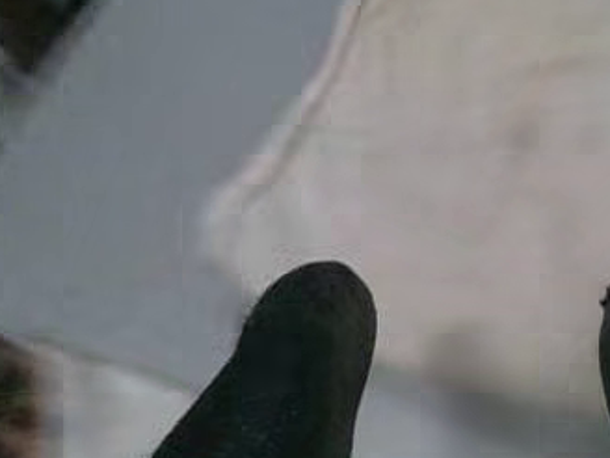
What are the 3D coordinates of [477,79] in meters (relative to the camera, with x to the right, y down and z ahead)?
(0.052, -0.045, 0.223)

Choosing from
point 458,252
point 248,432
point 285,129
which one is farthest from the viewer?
point 285,129

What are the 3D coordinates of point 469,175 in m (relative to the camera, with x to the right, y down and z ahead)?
(0.046, -0.015, 0.205)

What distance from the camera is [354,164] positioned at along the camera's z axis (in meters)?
0.254

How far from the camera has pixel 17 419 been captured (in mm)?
325

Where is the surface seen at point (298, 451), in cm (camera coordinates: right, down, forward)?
(0.0, 1.9, 6.5)

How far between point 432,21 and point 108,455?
18.9 centimetres

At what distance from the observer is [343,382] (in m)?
0.076

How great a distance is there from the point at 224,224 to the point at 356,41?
89mm

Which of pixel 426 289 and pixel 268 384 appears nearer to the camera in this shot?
pixel 268 384

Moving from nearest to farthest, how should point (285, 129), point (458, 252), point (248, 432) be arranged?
point (248, 432)
point (458, 252)
point (285, 129)

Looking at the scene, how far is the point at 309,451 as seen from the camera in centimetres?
6.5

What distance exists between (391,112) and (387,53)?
33mm

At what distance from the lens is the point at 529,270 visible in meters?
0.171

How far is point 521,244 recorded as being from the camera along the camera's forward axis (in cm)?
17.7

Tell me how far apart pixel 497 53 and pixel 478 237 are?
6.5 cm

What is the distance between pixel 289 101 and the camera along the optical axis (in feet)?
1.033

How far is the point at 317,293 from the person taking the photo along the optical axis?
91mm

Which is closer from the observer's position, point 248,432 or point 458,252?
point 248,432

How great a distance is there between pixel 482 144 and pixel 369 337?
0.400 ft

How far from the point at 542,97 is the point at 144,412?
7.15 inches

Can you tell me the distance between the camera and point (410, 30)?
10.60 inches
